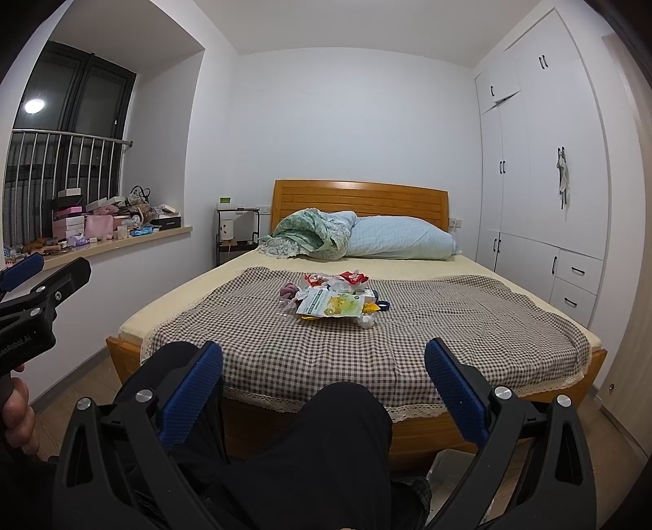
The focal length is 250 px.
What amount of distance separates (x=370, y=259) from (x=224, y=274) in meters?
1.00

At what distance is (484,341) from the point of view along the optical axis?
2.026 ft

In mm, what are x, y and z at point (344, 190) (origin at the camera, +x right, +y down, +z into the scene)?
(195, -789, 2345)

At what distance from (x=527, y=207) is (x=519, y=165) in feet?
1.30

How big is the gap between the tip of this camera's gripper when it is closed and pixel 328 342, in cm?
49.8

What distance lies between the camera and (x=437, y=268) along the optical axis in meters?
1.52

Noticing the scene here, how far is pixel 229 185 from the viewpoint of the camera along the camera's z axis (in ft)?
7.97

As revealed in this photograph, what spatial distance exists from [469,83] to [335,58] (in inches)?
63.04

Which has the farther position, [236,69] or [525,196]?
[236,69]

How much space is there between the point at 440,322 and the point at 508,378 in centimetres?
32.1

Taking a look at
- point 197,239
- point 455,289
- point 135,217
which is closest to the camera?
point 455,289

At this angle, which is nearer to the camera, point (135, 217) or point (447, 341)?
point (447, 341)

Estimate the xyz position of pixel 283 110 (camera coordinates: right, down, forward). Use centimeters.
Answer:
(-42.9, -169.7, 223.2)

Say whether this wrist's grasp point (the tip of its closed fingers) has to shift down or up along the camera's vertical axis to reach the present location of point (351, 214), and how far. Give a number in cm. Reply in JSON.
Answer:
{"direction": "up", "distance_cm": 46.2}

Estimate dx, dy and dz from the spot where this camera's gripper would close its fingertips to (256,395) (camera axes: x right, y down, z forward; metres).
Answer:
(-0.151, 0.238, 0.368)

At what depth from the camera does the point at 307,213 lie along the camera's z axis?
1.61 m

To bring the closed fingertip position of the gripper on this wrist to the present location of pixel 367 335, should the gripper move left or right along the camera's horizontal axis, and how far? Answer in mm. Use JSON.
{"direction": "right", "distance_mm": 113}

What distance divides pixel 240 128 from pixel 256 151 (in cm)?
35.0

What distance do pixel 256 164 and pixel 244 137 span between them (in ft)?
1.19

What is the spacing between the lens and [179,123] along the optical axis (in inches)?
63.01

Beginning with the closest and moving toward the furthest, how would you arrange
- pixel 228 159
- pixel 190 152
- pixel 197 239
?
1. pixel 190 152
2. pixel 197 239
3. pixel 228 159

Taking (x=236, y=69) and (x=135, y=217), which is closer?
(x=135, y=217)

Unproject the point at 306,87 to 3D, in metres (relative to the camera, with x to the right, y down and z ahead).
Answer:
(-0.193, -1.967, 2.161)

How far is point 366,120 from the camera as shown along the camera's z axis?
2.22 metres

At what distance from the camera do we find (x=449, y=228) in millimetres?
2407

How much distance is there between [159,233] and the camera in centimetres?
147.8

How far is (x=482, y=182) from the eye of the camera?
88.84 inches
